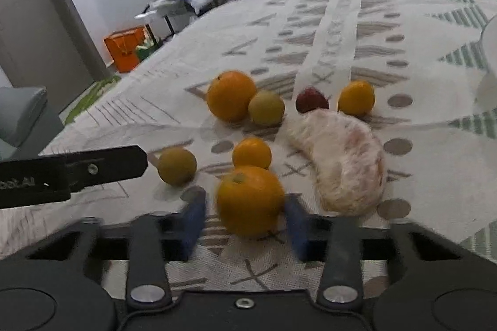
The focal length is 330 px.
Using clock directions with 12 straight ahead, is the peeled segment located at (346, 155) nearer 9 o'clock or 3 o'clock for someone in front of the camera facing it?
9 o'clock.

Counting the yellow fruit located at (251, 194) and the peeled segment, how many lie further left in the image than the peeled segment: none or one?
One.

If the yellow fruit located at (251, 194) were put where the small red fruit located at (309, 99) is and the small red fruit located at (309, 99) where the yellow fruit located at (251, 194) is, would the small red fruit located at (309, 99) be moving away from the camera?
No.

